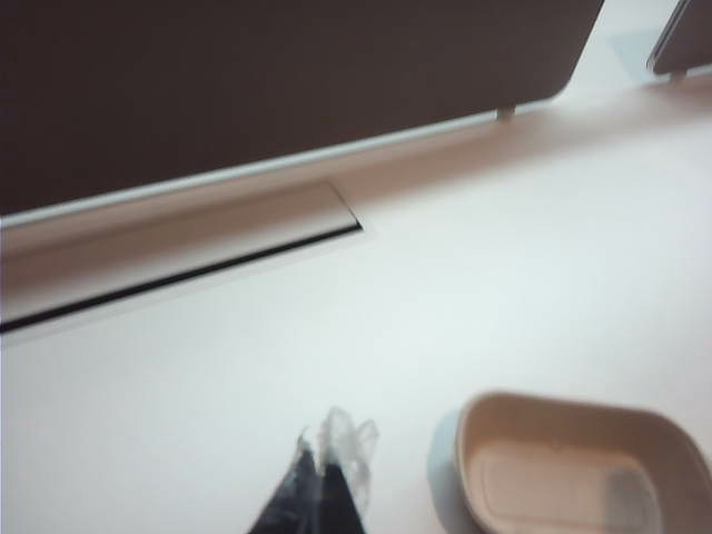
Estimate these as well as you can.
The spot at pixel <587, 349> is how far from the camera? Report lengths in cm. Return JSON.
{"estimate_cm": 49.0}
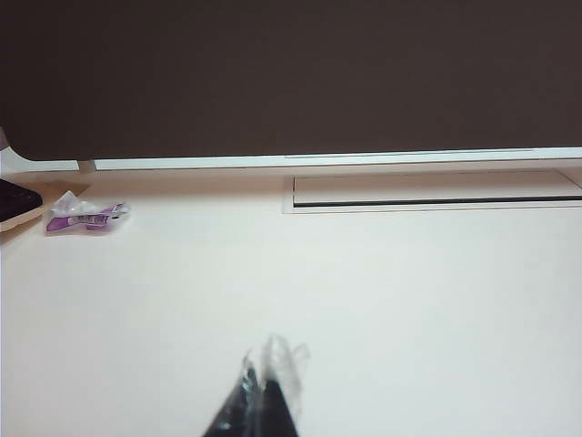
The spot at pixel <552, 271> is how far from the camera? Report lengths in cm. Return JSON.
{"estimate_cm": 38.4}
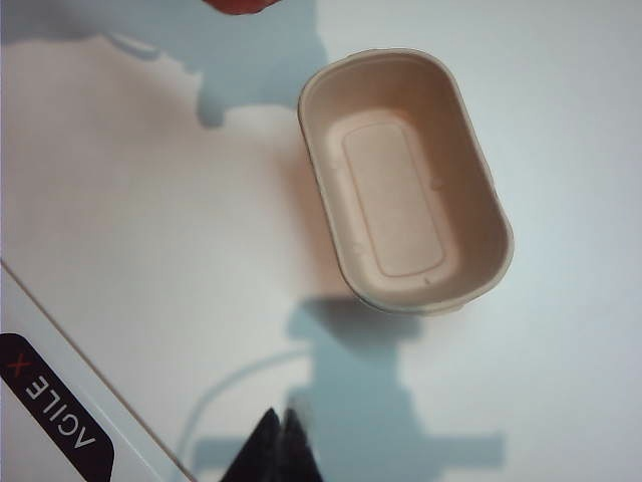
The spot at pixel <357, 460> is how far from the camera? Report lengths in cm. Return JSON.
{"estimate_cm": 30.1}
